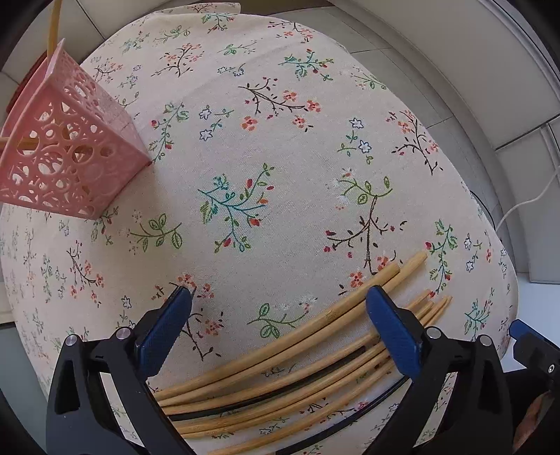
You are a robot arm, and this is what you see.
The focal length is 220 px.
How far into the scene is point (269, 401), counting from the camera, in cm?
Around 10.9 centimetres
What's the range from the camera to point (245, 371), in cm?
Around 11.0 centimetres
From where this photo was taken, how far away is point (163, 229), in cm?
Around 12.2 centimetres
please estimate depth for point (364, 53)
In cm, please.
Around 43.7 centimetres
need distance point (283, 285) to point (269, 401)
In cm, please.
Around 8.3 centimetres
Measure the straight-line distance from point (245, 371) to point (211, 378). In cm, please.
Around 2.4 centimetres
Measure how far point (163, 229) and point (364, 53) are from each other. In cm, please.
Around 68.3 centimetres
